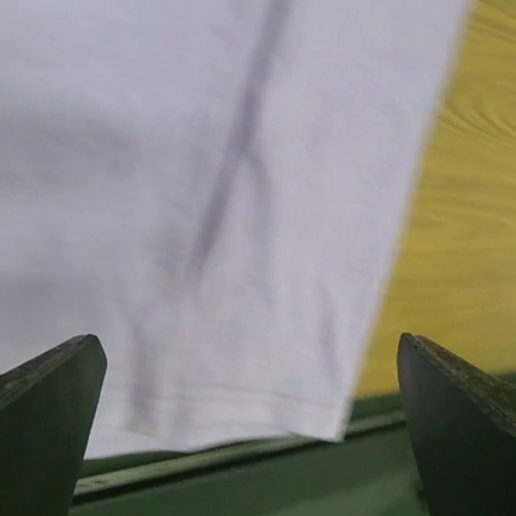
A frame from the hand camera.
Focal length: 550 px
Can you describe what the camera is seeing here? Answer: A piece of white fabric with creases lies over a yellow surface that has a wood-like grain. Along the bottom is a dark green surface or edge, and two dark gripper fingers come in from the lower left and right. The picture is somewhat blurry.
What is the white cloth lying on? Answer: It is lying on a yellow surface, with its lower end reaching over a green edge.
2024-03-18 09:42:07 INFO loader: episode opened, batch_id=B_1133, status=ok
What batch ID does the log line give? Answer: The batch ID is B_1133.
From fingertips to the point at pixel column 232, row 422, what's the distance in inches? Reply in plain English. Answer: The point at pixel column 232, row 422 lies roughly 6.3 in from the fingertips.
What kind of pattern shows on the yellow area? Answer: Wavy, wood-like grain lines
